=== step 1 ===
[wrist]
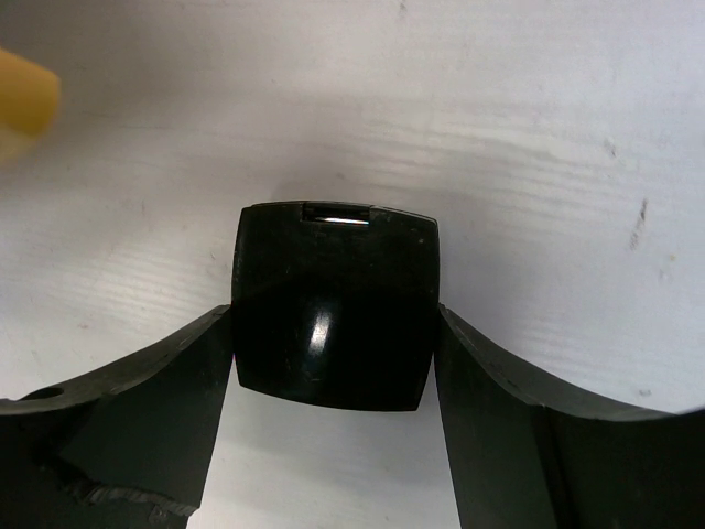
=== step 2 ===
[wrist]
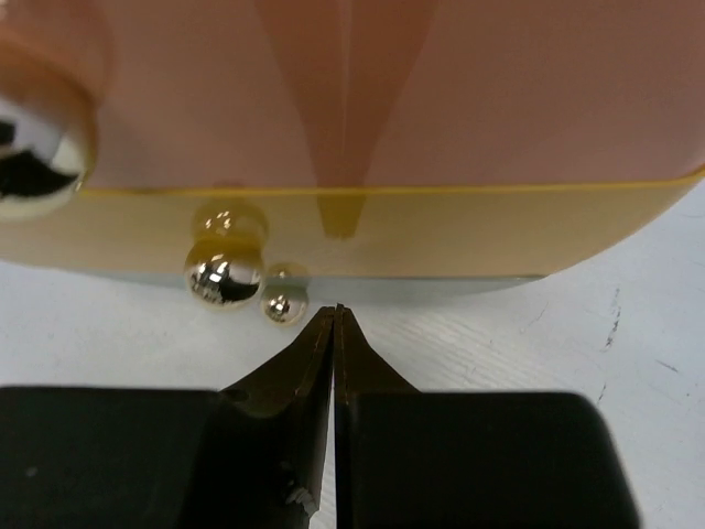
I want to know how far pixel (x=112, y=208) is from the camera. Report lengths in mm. 116 mm.
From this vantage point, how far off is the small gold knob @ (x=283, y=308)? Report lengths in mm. 196 mm.
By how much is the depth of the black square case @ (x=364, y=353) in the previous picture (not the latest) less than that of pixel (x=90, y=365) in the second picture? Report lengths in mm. 132 mm.
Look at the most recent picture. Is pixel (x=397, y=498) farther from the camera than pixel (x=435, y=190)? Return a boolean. False
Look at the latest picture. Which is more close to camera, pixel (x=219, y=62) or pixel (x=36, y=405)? Pixel (x=36, y=405).
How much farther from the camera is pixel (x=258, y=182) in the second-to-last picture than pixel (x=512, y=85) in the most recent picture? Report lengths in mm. 84 mm.
